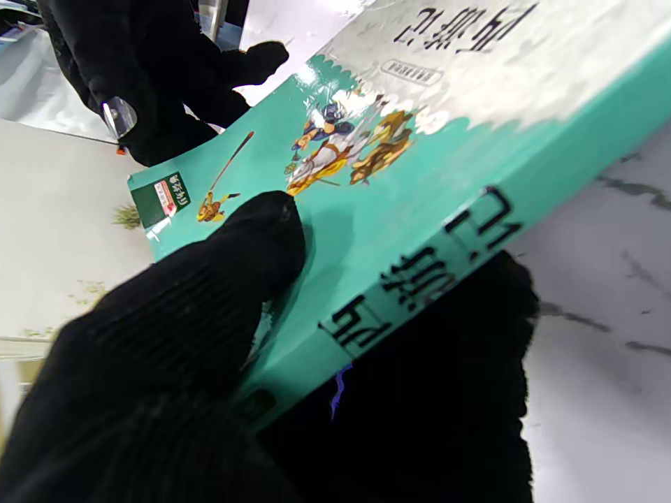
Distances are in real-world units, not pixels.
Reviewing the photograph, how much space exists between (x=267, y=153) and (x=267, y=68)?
0.326ft

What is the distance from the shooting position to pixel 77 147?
3.159 ft

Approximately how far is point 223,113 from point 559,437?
8.43 inches

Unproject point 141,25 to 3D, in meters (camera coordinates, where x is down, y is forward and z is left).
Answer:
(-0.112, 0.182, 0.096)

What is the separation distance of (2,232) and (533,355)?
2.994 feet

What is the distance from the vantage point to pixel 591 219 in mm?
130

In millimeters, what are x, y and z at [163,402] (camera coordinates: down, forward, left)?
(22, 53, 25)

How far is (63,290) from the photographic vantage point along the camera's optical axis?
65.3 cm

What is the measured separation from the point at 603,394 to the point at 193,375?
120 mm

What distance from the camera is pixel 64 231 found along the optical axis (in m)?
0.754

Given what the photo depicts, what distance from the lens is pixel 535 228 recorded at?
147mm

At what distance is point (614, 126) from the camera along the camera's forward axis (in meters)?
0.067

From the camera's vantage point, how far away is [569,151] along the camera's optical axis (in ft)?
0.223

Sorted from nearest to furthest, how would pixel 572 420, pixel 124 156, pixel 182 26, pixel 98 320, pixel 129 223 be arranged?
pixel 98 320 → pixel 572 420 → pixel 182 26 → pixel 129 223 → pixel 124 156

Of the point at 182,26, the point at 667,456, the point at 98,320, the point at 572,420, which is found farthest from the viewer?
the point at 182,26

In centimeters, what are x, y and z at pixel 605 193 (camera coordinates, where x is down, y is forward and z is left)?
(-1.8, 12.8, -8.2)

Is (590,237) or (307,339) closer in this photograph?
(307,339)

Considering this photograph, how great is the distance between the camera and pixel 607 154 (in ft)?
0.227

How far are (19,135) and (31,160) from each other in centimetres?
11.4

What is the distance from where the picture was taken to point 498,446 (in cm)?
8.5

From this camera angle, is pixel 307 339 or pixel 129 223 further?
pixel 129 223

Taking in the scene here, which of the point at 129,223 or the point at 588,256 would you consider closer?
the point at 588,256
